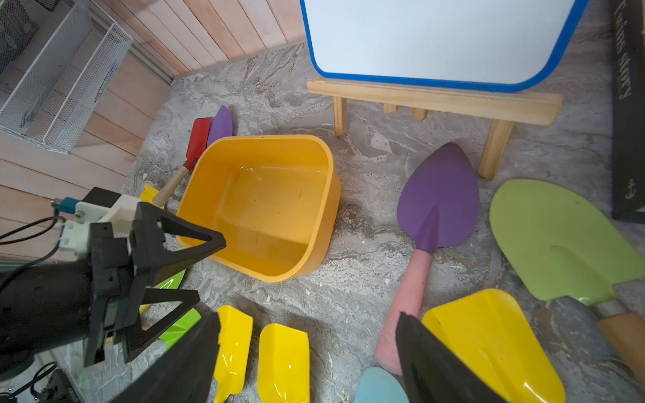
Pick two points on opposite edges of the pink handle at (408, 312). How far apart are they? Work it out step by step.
True size ≈ 2.5 cm
Opposite edges: (391, 307), (418, 315)
Size in pixels = √((418 − 391)² + (315 − 307)²) = 28 px
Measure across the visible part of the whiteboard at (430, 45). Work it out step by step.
True size ≈ 21.4 cm
Opposite edges: (309, 45), (566, 45)
Size in pixels = 566 − 309 = 257 px
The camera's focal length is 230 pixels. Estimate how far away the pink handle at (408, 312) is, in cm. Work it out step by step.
Distance = focal length × true size / size in pixels = 230 × 2.5 / 28 = 20.5 cm
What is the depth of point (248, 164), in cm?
38.5
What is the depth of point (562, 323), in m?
0.179
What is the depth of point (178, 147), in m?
0.551
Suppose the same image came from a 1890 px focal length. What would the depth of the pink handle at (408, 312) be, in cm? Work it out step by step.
Distance = focal length × true size / size in pixels = 1890 × 2.5 / 28 = 168.8 cm
